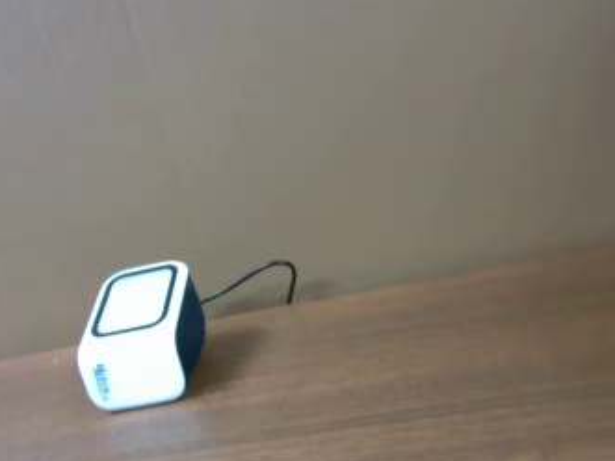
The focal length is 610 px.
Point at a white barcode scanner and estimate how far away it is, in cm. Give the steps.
Position in the image: (145, 329)
Opposite edges: (78, 347), (203, 325)
Span in the image = √((203 - 78)² + (347 - 325)²) = 127 px
True span ≈ 10.8 cm
Depth = focal length × true span / span in the image = 610 × 10.8 / 127 = 51.9 cm
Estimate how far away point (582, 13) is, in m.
0.536
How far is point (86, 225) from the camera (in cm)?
64.2
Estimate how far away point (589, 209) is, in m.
0.615
